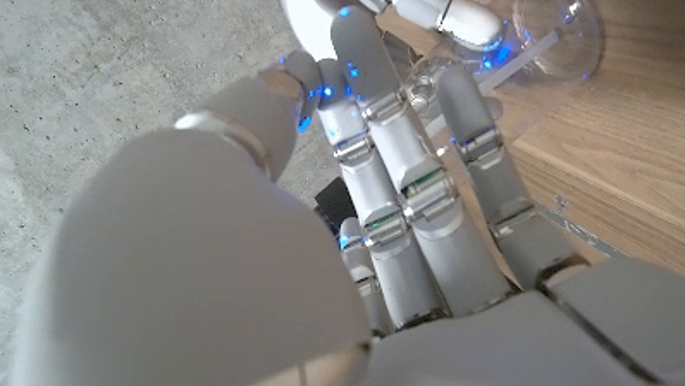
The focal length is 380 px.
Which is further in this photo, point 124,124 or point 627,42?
point 124,124

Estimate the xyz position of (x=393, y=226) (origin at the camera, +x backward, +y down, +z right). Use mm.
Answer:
(-117, 10, 16)

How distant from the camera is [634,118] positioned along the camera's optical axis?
21.7 cm

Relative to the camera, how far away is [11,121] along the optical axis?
0.667 meters

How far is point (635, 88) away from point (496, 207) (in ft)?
0.529

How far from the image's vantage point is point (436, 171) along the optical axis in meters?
0.108

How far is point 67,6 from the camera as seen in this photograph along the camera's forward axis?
2.103ft

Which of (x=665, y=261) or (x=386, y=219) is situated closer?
(x=386, y=219)

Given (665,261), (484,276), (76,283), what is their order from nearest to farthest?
(76,283) < (484,276) < (665,261)

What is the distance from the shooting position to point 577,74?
0.208 meters

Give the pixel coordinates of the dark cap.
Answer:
(336, 205)

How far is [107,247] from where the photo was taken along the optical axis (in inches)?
2.02

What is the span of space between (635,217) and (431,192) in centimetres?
24.2

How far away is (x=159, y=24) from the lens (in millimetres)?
694

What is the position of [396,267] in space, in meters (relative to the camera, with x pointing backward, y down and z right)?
(-0.112, 0.021, 0.017)

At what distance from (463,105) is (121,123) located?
74.8 cm

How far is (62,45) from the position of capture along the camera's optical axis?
2.152ft

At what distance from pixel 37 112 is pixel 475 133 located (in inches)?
30.77
